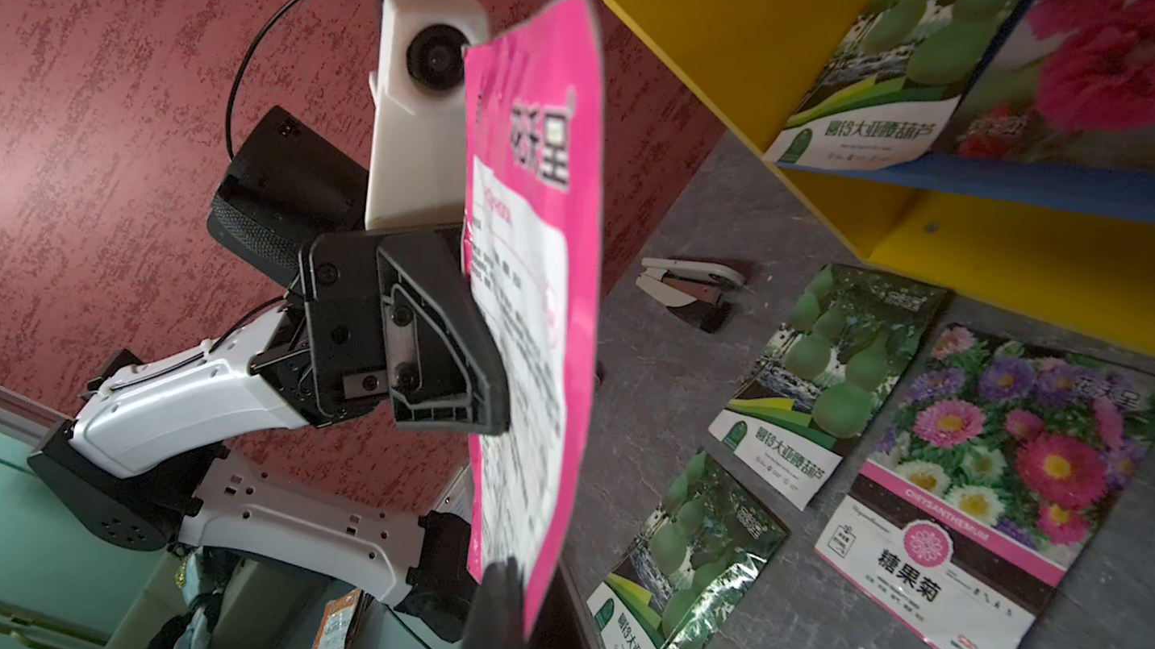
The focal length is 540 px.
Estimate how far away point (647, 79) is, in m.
0.761
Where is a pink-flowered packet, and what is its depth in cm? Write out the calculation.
Location: (535, 76)
Endpoints: (529, 630), (534, 15)
Size in the image = √((534 - 529)² + (630 - 15)²) = 615 px
Physical size ≈ 7.8 cm
Distance from the camera = focal length · physical size / size in the image = 540 · 7.8 / 615 = 6.8 cm
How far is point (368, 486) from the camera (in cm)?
84.2
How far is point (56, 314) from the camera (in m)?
0.675
